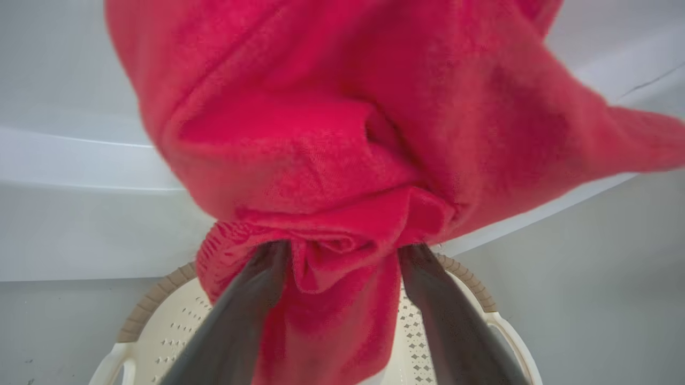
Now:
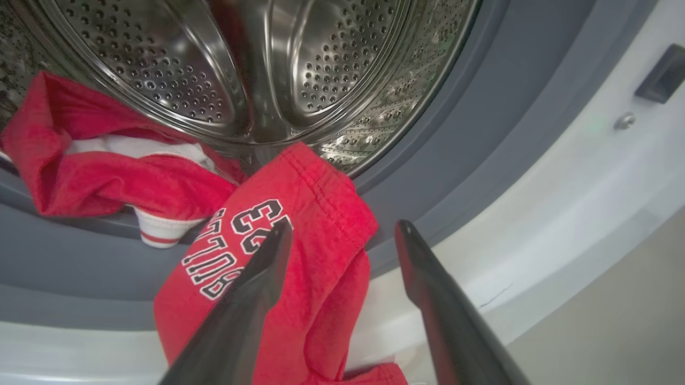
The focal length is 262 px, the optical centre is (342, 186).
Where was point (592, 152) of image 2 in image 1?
out of view
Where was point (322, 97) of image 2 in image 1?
out of view
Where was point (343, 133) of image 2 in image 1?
out of view
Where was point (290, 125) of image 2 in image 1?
out of view
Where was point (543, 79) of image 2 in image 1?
out of view
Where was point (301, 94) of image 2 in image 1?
out of view
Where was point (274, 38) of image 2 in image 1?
out of view
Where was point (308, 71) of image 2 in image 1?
out of view
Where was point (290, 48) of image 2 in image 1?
out of view
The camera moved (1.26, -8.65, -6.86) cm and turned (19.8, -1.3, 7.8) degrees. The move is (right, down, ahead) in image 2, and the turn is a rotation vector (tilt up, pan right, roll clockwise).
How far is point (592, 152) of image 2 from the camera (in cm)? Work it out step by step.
Same point in image 1: out of view, so can't triangulate
Depth by eye ≈ 12.0 cm
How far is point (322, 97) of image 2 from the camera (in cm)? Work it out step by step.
Same point in image 1: out of view, so can't triangulate
Depth by eye ≈ 44.2 cm
